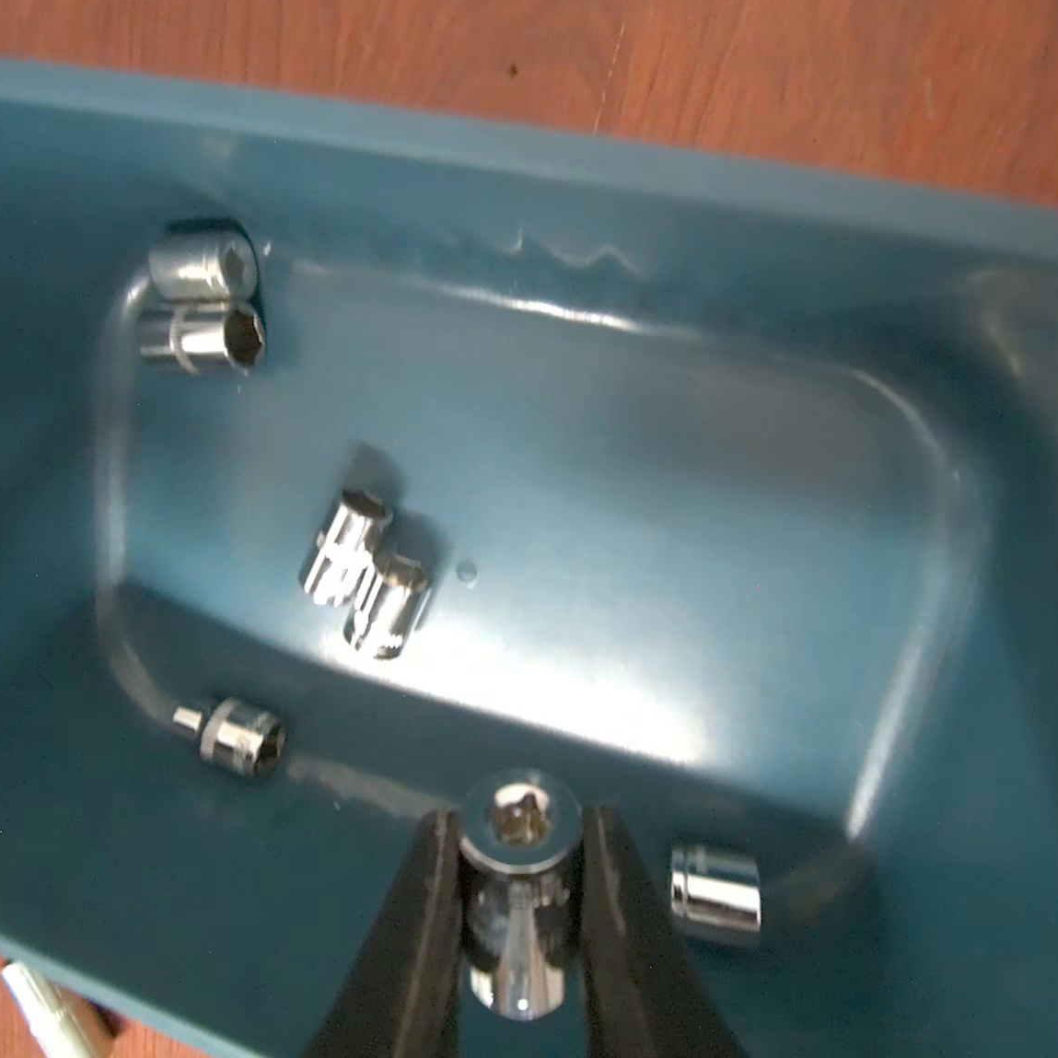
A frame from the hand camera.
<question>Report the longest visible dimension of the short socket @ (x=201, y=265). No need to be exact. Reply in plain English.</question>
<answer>close to 1 inch</answer>
